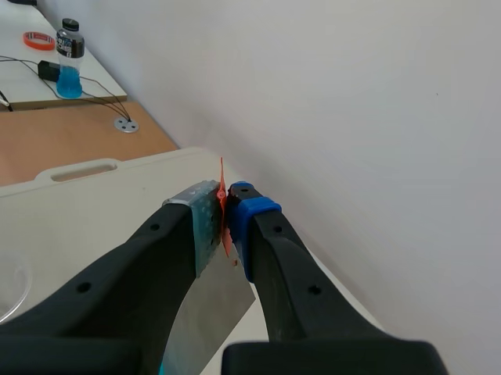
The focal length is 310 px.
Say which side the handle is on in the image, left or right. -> Left.
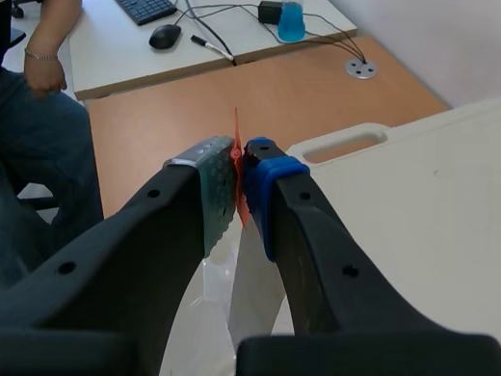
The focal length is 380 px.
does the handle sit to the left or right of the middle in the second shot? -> Right.
